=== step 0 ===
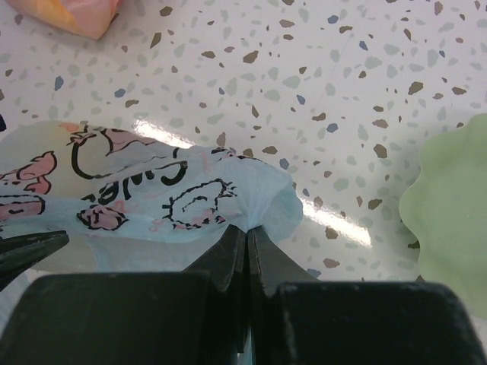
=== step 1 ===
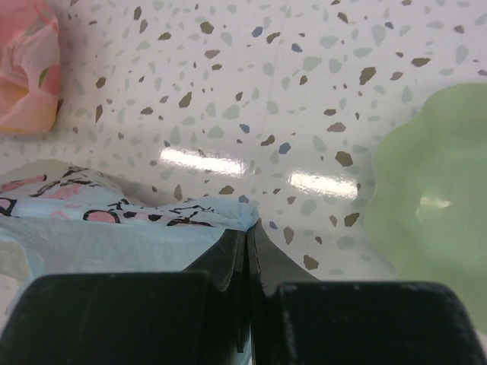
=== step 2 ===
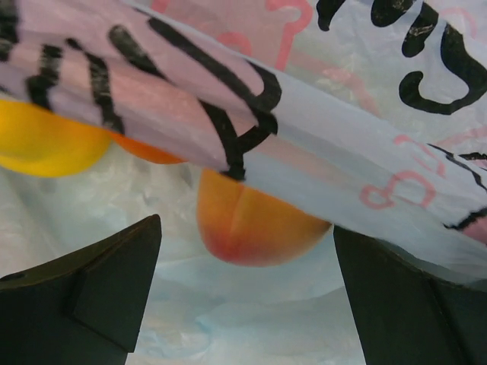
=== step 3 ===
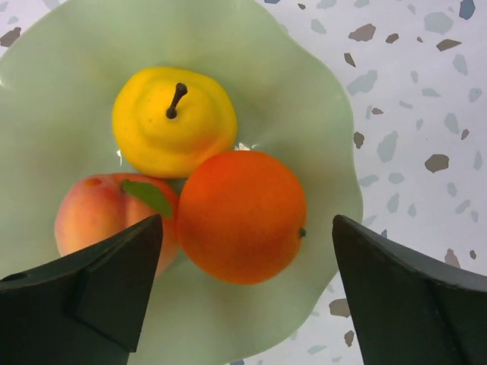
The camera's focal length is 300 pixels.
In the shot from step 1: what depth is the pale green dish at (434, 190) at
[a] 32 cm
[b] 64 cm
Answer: [a] 32 cm
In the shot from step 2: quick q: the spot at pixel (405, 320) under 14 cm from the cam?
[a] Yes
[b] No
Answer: [a] Yes
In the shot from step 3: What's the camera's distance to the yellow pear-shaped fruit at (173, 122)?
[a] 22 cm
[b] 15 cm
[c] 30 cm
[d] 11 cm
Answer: [b] 15 cm
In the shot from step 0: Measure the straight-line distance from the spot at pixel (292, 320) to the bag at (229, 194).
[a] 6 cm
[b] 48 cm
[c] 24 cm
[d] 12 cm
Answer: [d] 12 cm
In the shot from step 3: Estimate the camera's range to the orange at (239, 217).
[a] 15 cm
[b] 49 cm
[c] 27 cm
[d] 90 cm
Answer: [a] 15 cm
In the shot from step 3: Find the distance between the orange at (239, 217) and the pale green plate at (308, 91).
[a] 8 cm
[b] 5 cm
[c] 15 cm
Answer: [a] 8 cm
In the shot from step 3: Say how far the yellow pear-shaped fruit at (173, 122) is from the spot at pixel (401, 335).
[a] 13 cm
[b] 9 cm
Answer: [a] 13 cm
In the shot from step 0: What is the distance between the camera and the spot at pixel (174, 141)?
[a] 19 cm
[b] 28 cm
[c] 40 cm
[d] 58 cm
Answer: [c] 40 cm
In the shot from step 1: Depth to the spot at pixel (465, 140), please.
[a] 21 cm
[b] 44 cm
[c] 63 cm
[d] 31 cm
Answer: [d] 31 cm
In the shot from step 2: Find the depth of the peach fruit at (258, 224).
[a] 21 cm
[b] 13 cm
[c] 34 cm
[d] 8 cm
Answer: [b] 13 cm
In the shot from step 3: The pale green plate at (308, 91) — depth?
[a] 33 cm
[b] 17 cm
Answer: [b] 17 cm
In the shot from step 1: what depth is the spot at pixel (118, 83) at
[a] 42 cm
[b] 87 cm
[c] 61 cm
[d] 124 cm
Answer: [a] 42 cm
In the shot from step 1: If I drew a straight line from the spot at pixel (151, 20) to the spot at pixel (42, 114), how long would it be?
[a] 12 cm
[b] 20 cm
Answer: [b] 20 cm
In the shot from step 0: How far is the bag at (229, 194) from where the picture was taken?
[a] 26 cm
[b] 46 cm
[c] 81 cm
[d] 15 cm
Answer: [d] 15 cm
